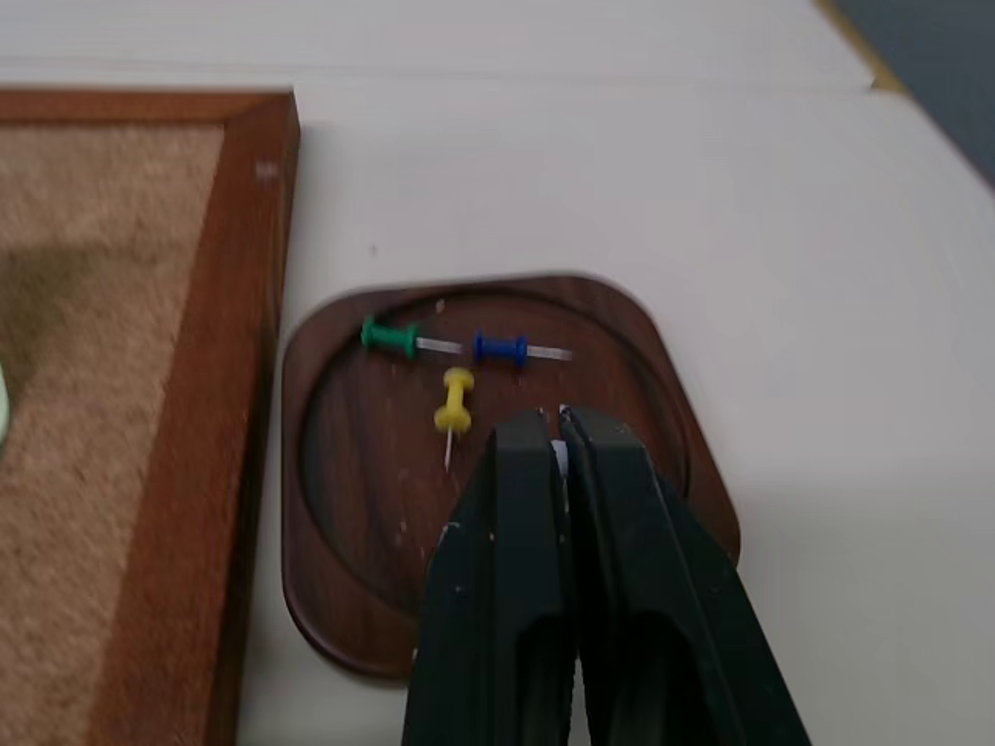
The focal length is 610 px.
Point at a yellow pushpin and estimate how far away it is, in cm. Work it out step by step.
Position in the image: (451, 415)
Endpoints: (448, 470), (456, 367)
Apparent size = √((456 − 448)² + (470 − 367)²) = 103 px
True size ≈ 2.4 cm
Distance from the camera = focal length × true size ÷ apparent size = 610 × 2.4 ÷ 103 = 14.2 cm
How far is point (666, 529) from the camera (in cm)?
6.6
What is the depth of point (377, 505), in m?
0.121
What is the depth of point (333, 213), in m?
0.183
